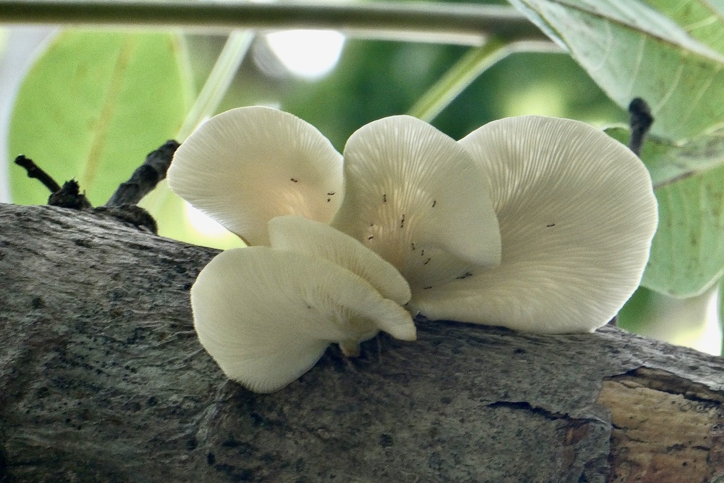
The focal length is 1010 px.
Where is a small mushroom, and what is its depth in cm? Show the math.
Pixel: (578, 238)
Opposite edges: (511, 327), (597, 129)
Apparent size = √((597 - 511)² + (327 - 129)²) = 216 px
Real size ≈ 4.6 cm
Depth = focal length · real size / apparent size = 1010 · 4.6 / 216 = 21.5 cm
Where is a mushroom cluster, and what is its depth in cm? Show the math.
Pixel: (407, 234)
Opposite edges: (201, 273), (656, 216)
Apparent size = √((656 - 201)² + (273 - 216)²) = 459 px
Real size ≈ 9.7 cm
Depth = focal length · real size / apparent size = 1010 · 9.7 / 459 = 21.3 cm
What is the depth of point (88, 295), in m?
0.218
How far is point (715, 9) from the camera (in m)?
0.291
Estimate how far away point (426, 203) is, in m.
0.210
